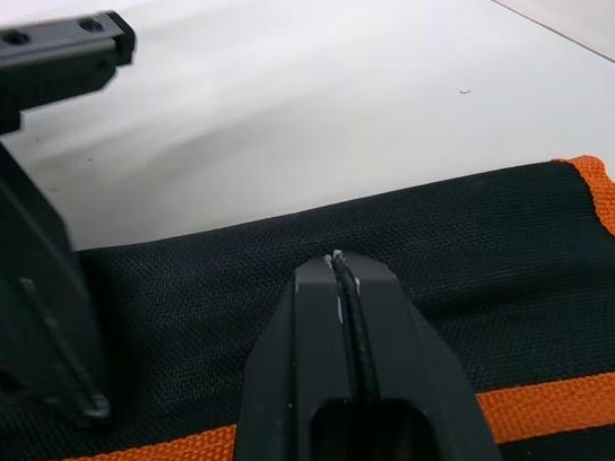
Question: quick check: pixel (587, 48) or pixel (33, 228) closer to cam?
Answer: pixel (33, 228)

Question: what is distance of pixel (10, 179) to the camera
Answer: 0.093 m

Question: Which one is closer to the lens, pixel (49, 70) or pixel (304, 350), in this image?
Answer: pixel (304, 350)

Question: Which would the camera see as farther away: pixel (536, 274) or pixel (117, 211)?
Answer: pixel (117, 211)

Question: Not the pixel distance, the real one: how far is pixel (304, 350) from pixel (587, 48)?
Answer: 0.186 m

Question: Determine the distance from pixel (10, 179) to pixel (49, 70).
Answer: 0.028 m

